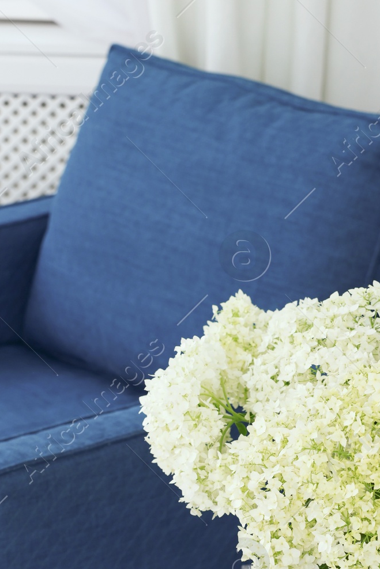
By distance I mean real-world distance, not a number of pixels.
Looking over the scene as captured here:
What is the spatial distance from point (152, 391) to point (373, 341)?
0.62ft

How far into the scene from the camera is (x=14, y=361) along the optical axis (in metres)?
2.17

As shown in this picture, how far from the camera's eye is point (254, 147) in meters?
1.93

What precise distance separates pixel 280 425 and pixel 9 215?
1263 mm

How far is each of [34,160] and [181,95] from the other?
0.57 meters

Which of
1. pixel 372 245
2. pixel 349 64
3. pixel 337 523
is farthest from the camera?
pixel 349 64

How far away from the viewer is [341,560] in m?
1.04

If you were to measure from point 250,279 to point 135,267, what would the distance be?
21 centimetres

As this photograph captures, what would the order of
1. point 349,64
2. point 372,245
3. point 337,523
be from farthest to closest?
point 349,64 > point 372,245 > point 337,523

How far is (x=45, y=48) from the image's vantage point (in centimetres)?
251

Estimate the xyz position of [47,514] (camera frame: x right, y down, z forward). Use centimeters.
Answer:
(-16, 25, 148)

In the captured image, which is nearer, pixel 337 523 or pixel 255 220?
pixel 337 523

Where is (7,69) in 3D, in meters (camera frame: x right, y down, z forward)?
(-0.33, -0.39, 2.50)

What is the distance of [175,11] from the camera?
7.63 feet

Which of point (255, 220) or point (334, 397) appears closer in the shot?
point (334, 397)

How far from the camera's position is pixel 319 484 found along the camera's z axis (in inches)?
41.0

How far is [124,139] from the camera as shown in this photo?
2071 millimetres

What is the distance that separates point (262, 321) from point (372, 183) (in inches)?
26.0

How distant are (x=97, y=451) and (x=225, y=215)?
20.1 inches

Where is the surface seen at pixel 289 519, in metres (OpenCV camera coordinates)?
(0.08, 0.18, 1.06)

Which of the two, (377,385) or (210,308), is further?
(210,308)

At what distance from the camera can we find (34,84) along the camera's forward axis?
8.23ft

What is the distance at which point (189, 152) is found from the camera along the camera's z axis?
199 centimetres
